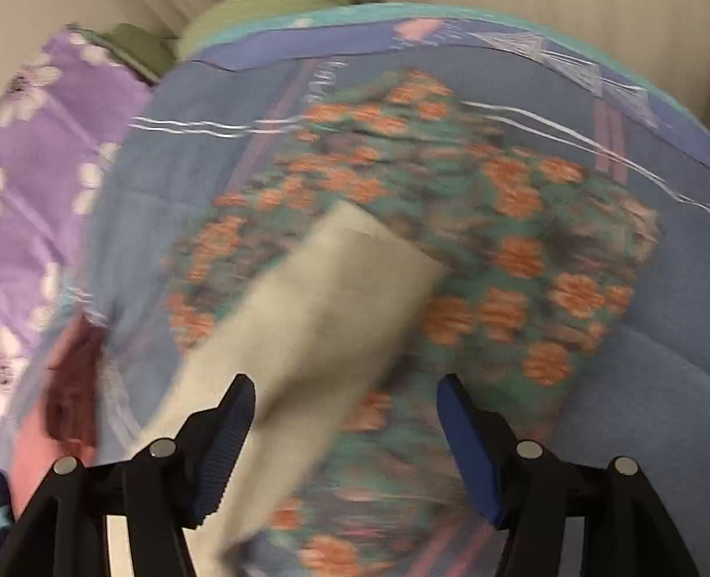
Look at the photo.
### Which is nearest the camera out of the point at (367, 226) and the floral garment at (489, 245)?
the floral garment at (489, 245)

### Do you think the point at (348, 309) or the point at (111, 456) is closer to the camera?
the point at (348, 309)

### Range to the point at (247, 363)? Roughly is fine.
6 inches

### Which is nearest the camera out of the point at (51, 370) and the point at (419, 345)?
the point at (419, 345)

